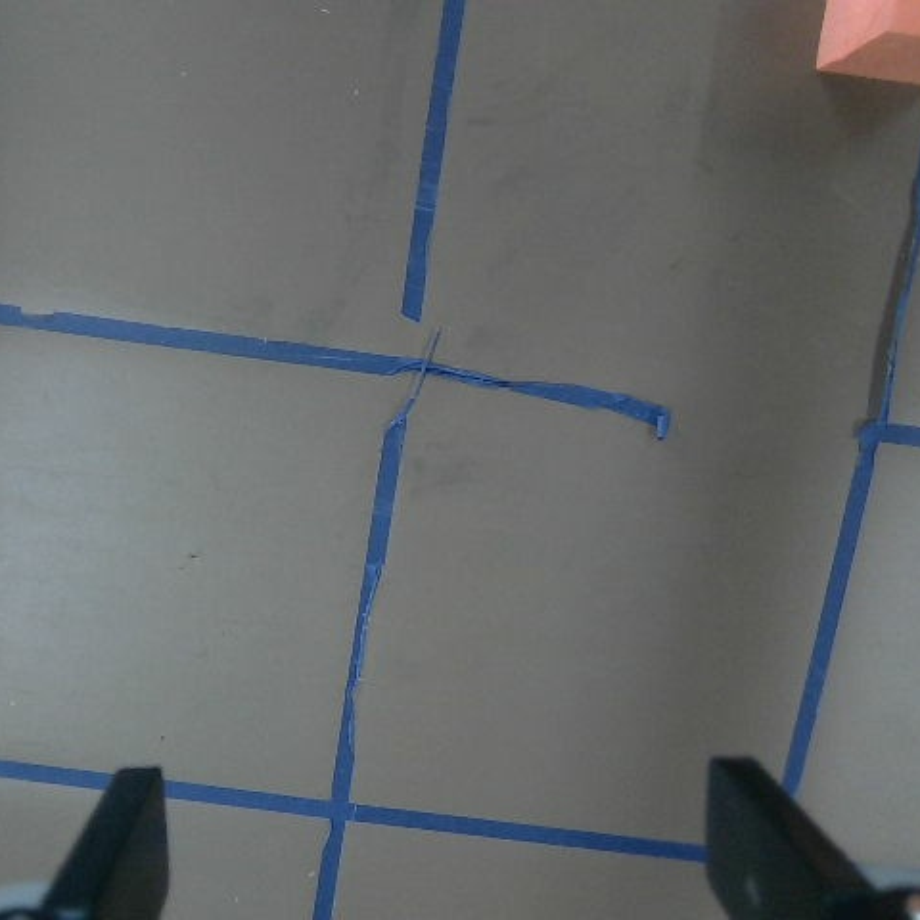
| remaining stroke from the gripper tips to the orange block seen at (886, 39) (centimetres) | 23 |
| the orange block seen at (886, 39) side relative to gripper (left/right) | right |
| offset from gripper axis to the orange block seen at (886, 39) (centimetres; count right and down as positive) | 20, -21 |
